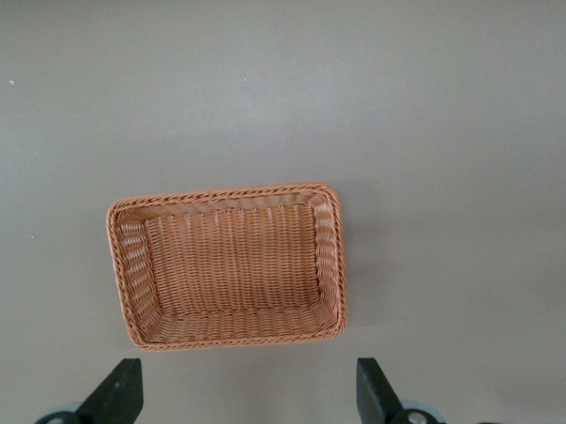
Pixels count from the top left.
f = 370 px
Q1. Distance from the jaw tips to the brown basket @ (227,266) along the approach axis? I need it in centimetres. Tell me briefly.
A1. 43 centimetres or so.

Q2. Estimate how far the brown basket @ (227,266) sits to the left or right of the gripper tips. I need it in centimetres. Tell me briefly.
A2. 7 centimetres to the left or so.

